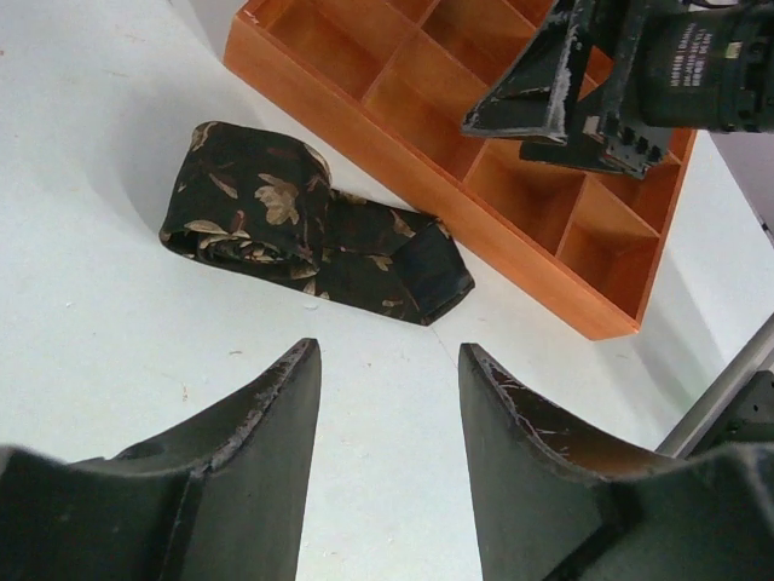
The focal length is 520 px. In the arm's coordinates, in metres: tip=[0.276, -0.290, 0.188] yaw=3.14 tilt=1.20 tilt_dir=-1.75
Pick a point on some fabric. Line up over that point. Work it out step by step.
Fabric: at (260, 220)
Spot straight below the gripper: (263, 399)
Offset right in the image: about -0.021 m
Offset up in the image: about 0.081 m
Image right, in the arm's axes = (cos(yaw), sin(yaw)) = (cos(3.14), sin(3.14)) = (-1.000, 0.002)
Image up, in the arm's axes = (-sin(yaw), cos(yaw)) = (-0.002, -1.000)
Move = offset right * image right + offset up * image up = -0.021 * (-1.000, 0.002) + 0.081 * (-0.002, -1.000) = (0.021, -0.081) m
Target = tip + move = (0.276, -0.290) + (0.021, -0.081) = (0.297, -0.371) m
Distance to move = sqrt(0.021^2 + (-0.081)^2) = 0.084 m
Already lined up (within 0.02 m)? 0.084 >= 0.02, so no
